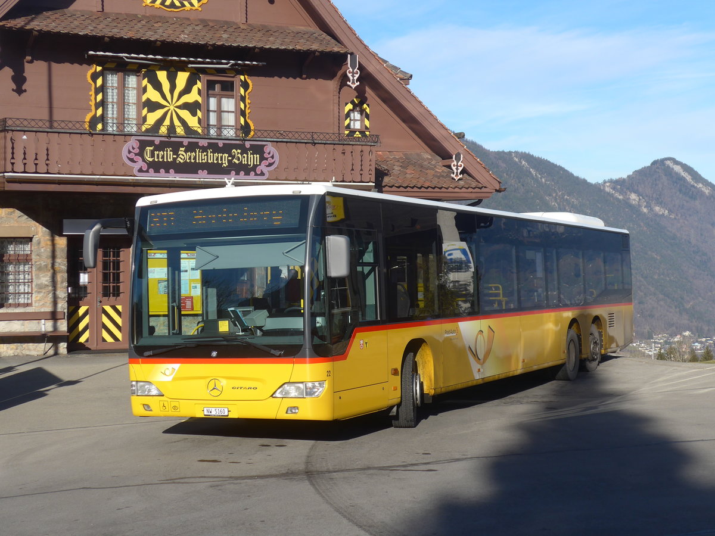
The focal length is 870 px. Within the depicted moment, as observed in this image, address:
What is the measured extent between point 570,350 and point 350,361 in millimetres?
7636

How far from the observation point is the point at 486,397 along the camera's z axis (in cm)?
1368

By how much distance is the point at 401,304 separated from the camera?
401 inches

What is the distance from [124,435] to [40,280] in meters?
10.3

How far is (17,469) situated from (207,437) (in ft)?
6.97

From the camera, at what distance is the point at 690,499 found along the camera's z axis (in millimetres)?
6574

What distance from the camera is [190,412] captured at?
907cm

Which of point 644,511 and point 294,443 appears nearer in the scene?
point 644,511

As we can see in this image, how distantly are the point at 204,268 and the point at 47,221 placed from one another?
39.2ft

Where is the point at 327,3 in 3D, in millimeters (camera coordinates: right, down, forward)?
(-759, -6662, 21859)

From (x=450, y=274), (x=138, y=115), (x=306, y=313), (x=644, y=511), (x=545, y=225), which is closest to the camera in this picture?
(x=644, y=511)

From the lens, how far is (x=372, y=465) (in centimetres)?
811

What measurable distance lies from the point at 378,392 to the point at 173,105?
13153 mm

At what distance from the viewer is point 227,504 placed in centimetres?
662

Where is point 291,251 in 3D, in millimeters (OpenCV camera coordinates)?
(-666, -172, 8773)

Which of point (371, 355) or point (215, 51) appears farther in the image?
point (215, 51)

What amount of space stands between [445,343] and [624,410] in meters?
2.59

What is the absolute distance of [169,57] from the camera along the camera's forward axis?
66.3 ft

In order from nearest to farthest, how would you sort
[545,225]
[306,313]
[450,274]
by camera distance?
[306,313], [450,274], [545,225]

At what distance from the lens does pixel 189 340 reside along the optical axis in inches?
355

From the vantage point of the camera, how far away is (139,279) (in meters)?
9.27

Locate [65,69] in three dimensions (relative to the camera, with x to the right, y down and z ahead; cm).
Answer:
(-677, -460, 2012)
